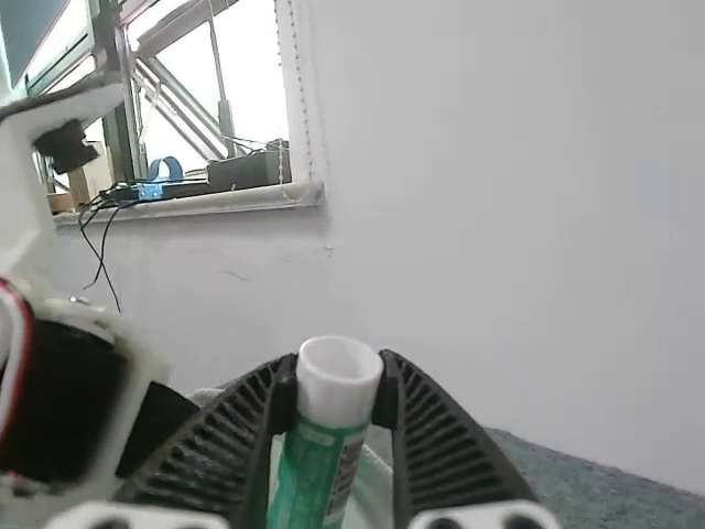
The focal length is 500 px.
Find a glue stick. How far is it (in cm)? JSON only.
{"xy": [321, 442], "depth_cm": 12.0}
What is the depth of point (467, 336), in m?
0.550
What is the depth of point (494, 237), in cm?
50.1
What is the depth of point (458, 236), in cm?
53.1
